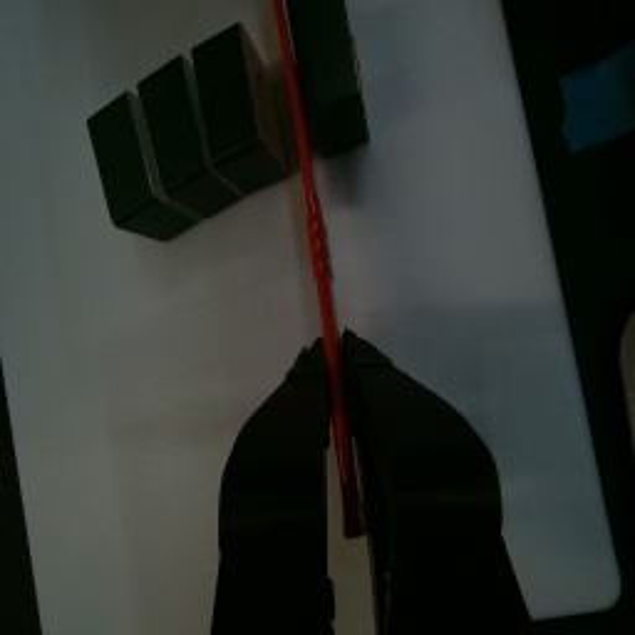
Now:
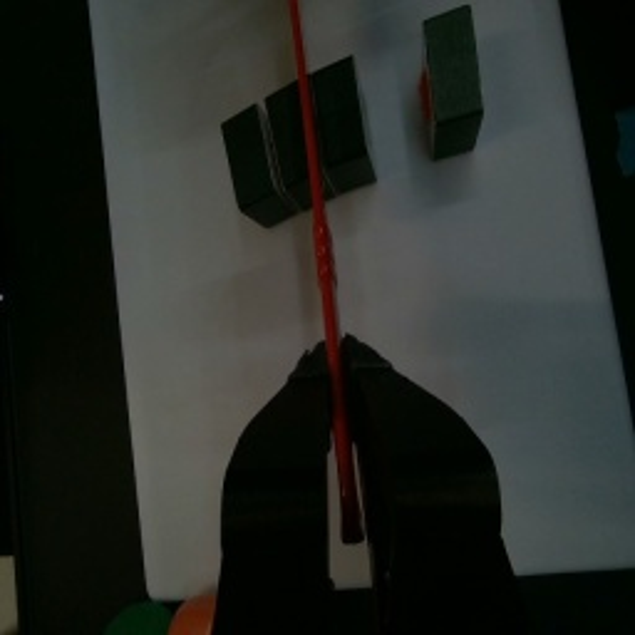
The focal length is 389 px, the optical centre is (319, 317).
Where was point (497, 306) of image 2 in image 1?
[436, 314]
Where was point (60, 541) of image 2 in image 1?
out of view
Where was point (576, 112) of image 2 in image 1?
[516, 80]
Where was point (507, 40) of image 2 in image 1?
out of view
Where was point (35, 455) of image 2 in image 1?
out of view
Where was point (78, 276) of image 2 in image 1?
out of view
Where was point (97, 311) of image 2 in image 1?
out of view
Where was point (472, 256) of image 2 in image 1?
[405, 258]
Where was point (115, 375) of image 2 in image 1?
out of view
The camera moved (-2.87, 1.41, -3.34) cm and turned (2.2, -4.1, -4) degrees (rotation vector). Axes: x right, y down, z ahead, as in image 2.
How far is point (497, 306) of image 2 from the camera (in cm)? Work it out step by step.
In image 1: (436, 314)
Lens distortion: small
With the camera's turn undone = (436, 314) rotated by (-2.2, 4.1, 4) degrees = (467, 338)
Parallax in y = 338 - 306 = 32 px
Pixels from centre = 338 - 317 = 21 px
Depth = (focal length × move down - pixels from centre × move ahead) / parallax = (389 × 1.41 - 21 × (-3.34)) / 32 = (548.49 - (-70.14)) / 32 = 618.63 / 32 = 19.3 cm
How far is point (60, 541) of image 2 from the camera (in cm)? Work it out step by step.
In image 1: out of view, so can't triangulate
Depth by eye ≈ 26.5 cm
